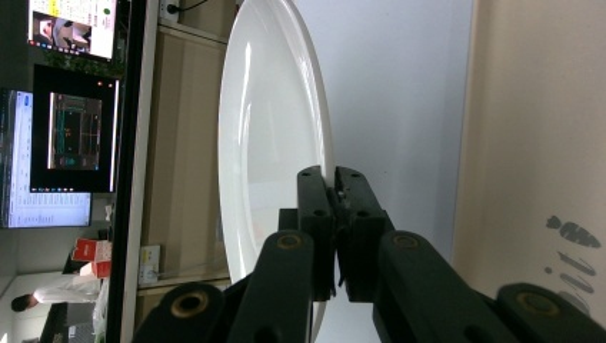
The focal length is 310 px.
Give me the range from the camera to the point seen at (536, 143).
approximately 0.15 m
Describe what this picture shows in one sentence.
A black gripper is positioned over a white plate in a sideways view of a room, with lit monitors, red boxes and a person in the background.
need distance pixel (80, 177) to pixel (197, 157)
approximately 0.65 m
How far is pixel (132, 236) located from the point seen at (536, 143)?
approximately 1.17 m
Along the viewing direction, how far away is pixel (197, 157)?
approximately 1.44 m
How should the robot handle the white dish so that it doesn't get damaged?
Grip it gently by the rim and keep it level while moving it slowly.
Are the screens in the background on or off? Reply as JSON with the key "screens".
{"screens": "on"}
